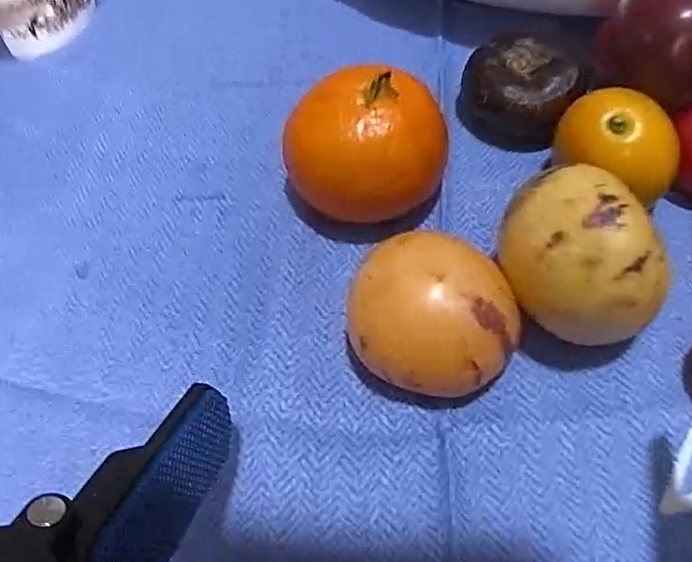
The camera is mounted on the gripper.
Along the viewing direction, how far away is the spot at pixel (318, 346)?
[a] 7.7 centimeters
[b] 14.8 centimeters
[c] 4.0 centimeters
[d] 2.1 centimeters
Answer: [b]
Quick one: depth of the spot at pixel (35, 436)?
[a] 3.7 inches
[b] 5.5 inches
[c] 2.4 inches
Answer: [b]
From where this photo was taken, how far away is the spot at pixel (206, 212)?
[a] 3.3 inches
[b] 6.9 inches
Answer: [b]
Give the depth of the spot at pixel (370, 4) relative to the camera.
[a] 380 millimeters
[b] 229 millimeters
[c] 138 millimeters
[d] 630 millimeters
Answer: [b]
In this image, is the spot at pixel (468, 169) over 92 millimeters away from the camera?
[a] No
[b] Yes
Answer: [b]
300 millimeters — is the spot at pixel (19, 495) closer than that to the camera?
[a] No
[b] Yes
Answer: [b]
